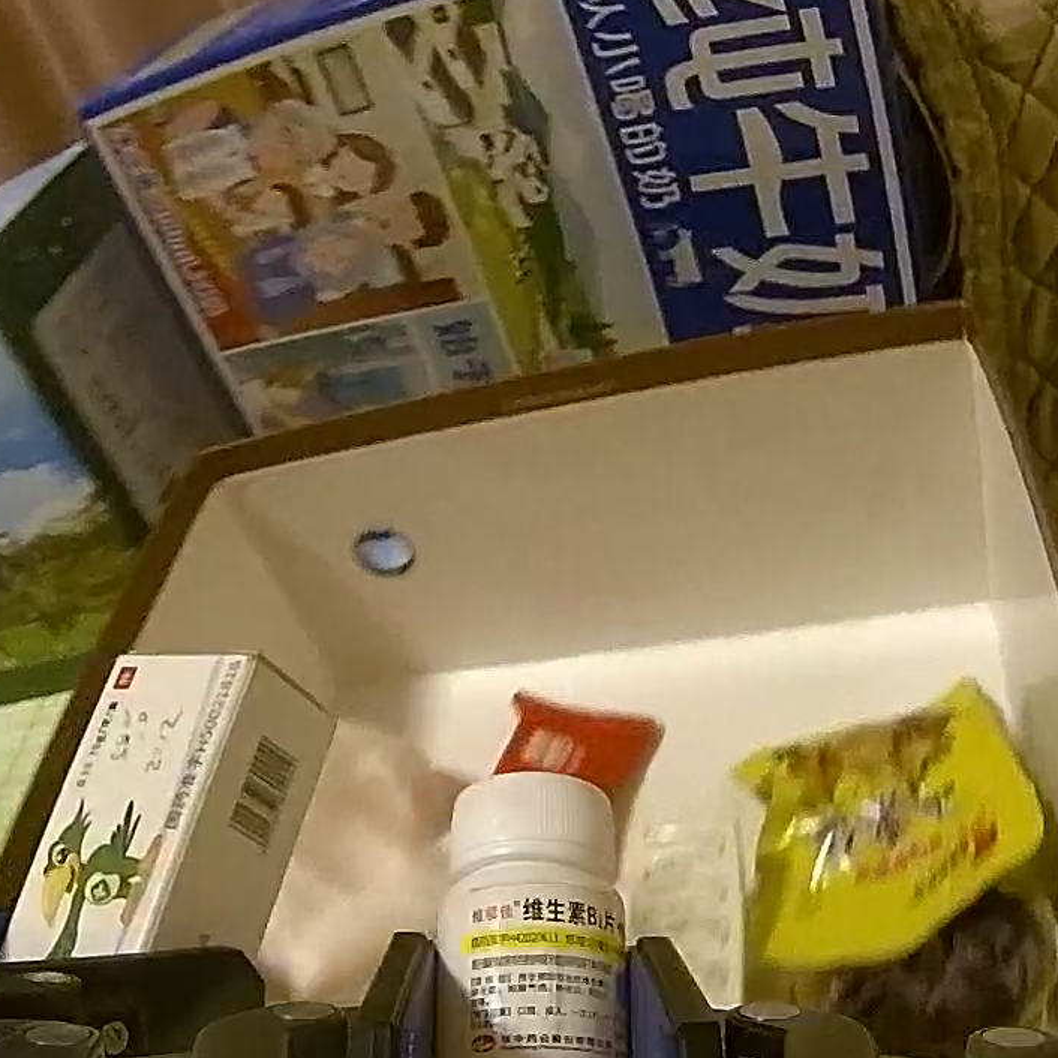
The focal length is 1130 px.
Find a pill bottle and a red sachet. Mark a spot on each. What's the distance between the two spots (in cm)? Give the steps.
Pill bottle: pixel (532, 946), depth ≈ 13.4 cm
Red sachet: pixel (576, 732), depth ≈ 35.9 cm
Offset across the image ≈ 2.5 cm
Depth offset = 35.9 - 13.4 = 22.5 cm
Total distance = sqrt(offset across the image^2 + depth offset^2) = sqrt(2.5^2 + 22.5^2) = 22.6 cm
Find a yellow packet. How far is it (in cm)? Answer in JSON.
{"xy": [892, 841], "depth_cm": 27.4}
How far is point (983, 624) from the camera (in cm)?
34.7
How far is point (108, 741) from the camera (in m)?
0.195
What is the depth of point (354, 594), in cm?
38.8
